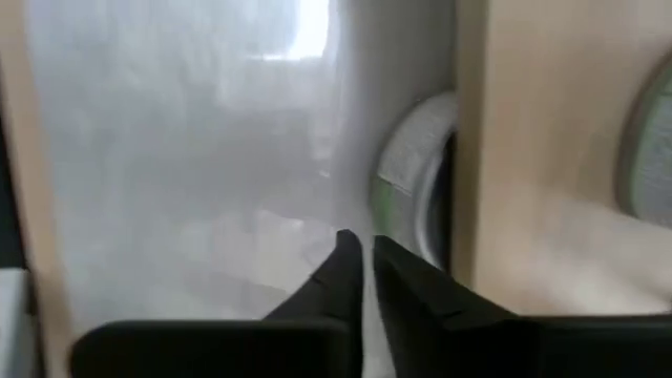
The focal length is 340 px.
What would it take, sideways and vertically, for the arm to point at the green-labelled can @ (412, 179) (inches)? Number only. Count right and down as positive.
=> 0.7, -0.6
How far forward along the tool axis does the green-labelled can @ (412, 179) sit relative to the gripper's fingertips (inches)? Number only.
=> 1.1
